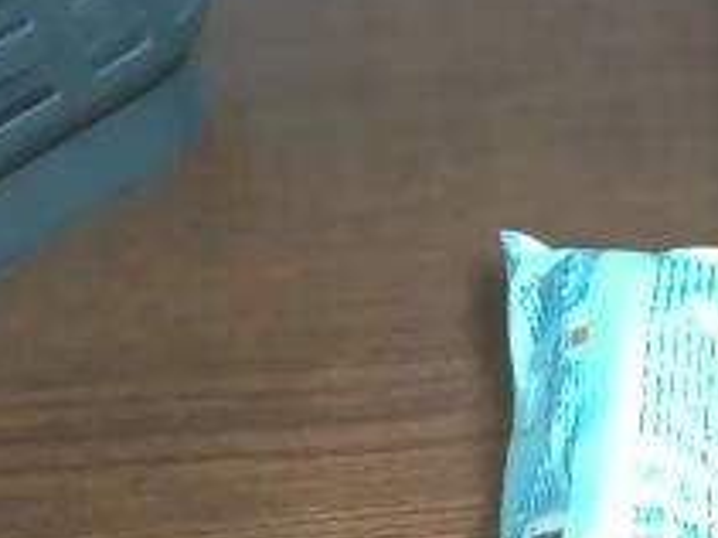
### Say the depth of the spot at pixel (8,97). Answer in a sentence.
Along the camera's viewing axis, the spot at pixel (8,97) is 0.306 m out.

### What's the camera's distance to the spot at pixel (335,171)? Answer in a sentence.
The range from the camera to the spot at pixel (335,171) is 0.351 m.

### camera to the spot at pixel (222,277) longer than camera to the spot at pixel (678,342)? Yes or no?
yes

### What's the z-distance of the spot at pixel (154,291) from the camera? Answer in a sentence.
The camera sees the spot at pixel (154,291) at a depth of 0.326 m.

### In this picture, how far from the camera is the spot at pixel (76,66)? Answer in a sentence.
The range from the camera to the spot at pixel (76,66) is 0.317 m.

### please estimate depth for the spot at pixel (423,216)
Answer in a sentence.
The spot at pixel (423,216) has a depth from the camera of 0.330 m.

